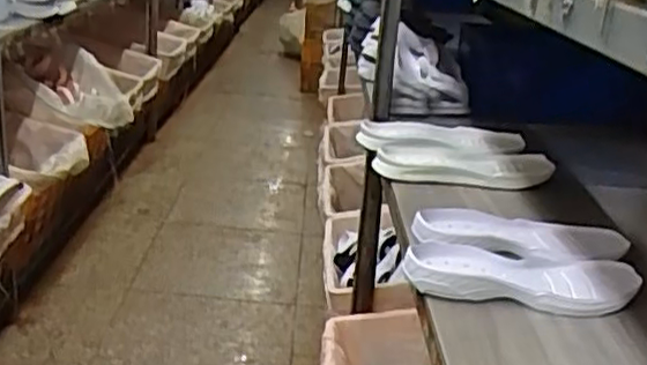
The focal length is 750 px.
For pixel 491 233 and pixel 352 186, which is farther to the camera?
pixel 352 186

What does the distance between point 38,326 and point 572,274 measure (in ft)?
6.583

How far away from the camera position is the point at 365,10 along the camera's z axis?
7.814 feet

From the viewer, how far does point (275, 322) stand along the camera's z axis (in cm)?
265.6

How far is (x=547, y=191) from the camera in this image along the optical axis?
130.0cm

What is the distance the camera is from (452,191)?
1.257 meters

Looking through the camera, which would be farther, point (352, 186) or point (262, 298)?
point (262, 298)

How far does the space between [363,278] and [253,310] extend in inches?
39.53

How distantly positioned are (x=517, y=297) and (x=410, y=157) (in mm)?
480

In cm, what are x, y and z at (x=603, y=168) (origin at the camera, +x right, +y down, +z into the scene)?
(53.6, -2.8, 145.0)

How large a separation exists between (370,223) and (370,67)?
1.613 feet

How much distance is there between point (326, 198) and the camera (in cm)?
241.1

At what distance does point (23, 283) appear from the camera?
2.557 m

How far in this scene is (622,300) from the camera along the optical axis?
2.902ft

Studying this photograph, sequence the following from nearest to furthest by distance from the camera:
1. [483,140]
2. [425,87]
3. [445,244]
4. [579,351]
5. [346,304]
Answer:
[579,351] < [445,244] < [483,140] < [425,87] < [346,304]

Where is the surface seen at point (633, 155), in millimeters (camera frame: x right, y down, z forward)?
(611, -54, 1493)

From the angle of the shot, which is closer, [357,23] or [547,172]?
[547,172]

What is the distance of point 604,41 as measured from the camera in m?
0.416

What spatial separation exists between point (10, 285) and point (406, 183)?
154.1 centimetres

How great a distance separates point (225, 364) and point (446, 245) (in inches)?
63.95

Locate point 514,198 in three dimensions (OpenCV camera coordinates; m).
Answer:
(0.317, 0.026, 1.251)

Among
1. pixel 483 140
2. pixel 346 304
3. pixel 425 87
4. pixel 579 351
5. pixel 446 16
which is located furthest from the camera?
pixel 446 16

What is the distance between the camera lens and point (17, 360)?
228.5cm
